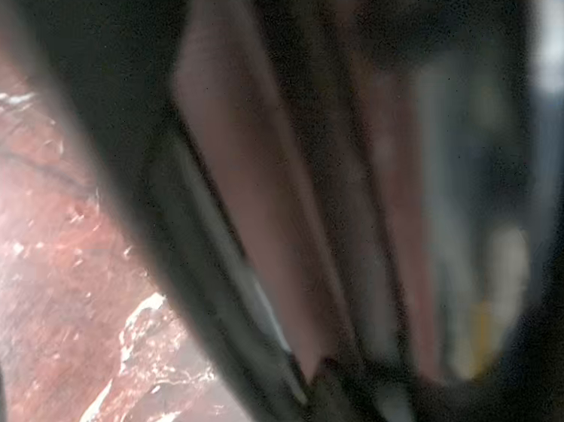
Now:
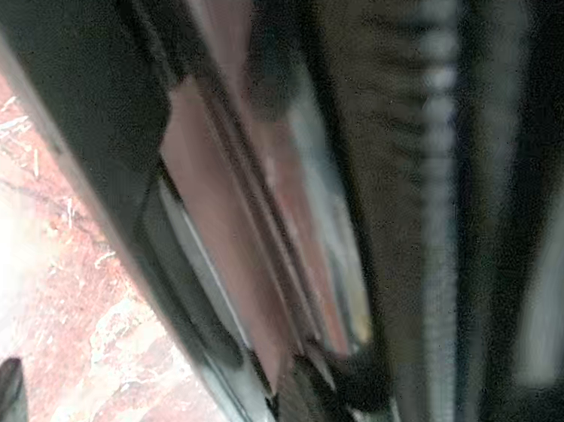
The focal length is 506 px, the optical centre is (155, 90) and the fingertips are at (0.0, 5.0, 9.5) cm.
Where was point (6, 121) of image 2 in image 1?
[28, 92]
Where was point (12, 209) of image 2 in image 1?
[33, 191]
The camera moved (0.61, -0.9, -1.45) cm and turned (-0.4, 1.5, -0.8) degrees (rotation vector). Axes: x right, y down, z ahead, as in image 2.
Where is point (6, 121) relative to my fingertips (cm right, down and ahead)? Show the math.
Same point in image 1: (28, 92)
Lens distortion: small
Without the rotation = (28, 92) rotated by (0.4, -1.5, 0.8) degrees = (14, 87)
Disparity in y = 87 - 121 = -34 px
Pixels from centre = 87 - 90 = -3 px
Depth = (focal length × move down - pixels from centre × move ahead) / disparity = (506 × (-0.9) - (-3) × (-1.45)) / (-34) = (-455.4 - 4.35) / (-34) = -459.75 / (-34) = 13.5 cm
Right of the camera = (x - centre x) × depth / focal length = (6 - 155) × 13.5 / 506 = -4.0 cm
Down from the camera = (y - centre y) × depth / focal length = (121 - 90) × 13.5 / 506 = 0.8 cm
Offset = (right, down, depth) - fingertips = (-4.0, 0.8, 13.5) - (0.0, 5.0, 9.5) = (-4.0, -4.2, 4.0) cm
Between the fingers? no
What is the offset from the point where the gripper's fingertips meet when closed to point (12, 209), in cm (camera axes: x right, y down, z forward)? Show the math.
Same point in image 1: (33, 191)
Lens distortion: small, but non-square pixels can throw off triangulation
Depth by eye ≈ 15.2 cm
Right of the camera ≈ -4.3 cm
Down from the camera ≈ 3.4 cm
Offset = (right, down, depth) - fingertips = (-4.3, 3.4, 15.2) - (0.0, 5.0, 9.5) = (-4.3, -1.6, 5.7) cm
Between the fingers? no
